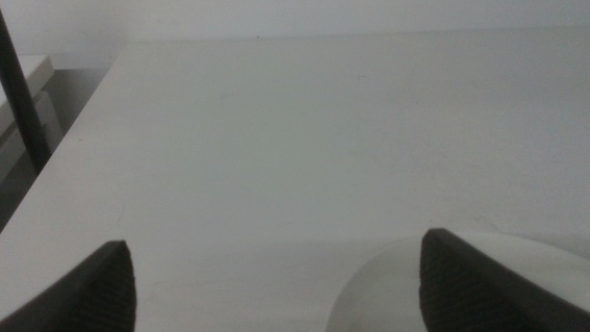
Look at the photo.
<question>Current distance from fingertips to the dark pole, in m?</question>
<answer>The gap is 0.370 meters.</answer>
